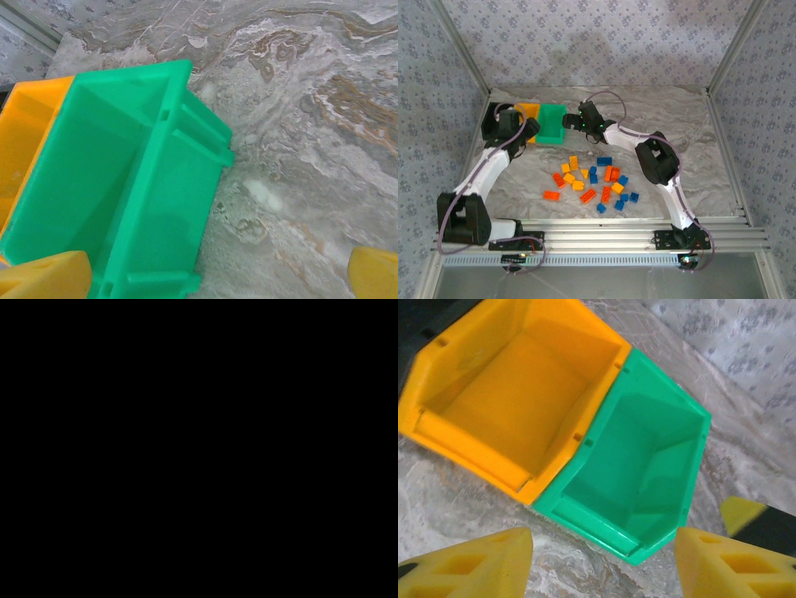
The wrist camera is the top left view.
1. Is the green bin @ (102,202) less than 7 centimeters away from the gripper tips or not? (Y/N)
N.
